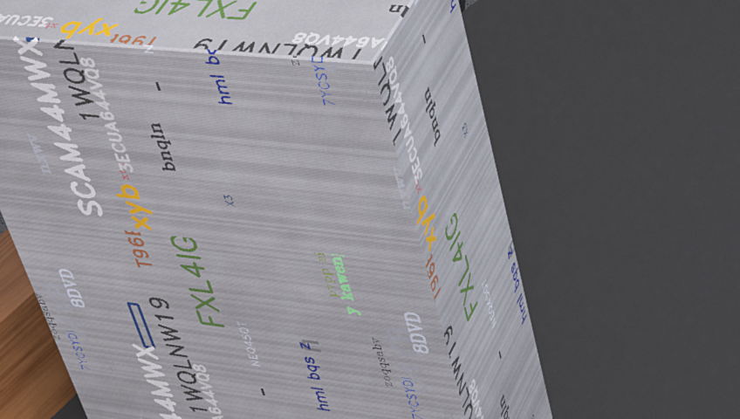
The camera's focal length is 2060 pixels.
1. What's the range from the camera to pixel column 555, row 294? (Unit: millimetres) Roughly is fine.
808 millimeters
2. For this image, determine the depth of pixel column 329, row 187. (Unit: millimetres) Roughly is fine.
615 millimeters
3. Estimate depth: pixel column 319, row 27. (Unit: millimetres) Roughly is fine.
595 millimeters
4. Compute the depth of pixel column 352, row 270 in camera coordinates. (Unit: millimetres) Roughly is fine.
636 millimeters
